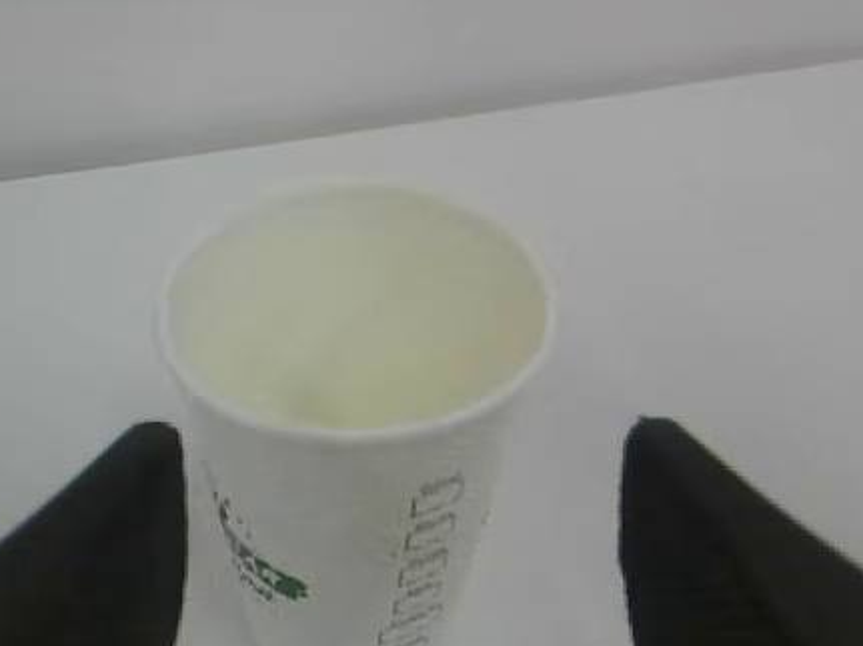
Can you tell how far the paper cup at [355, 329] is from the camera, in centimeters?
26.5 cm

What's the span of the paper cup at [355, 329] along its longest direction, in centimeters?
11.5 cm

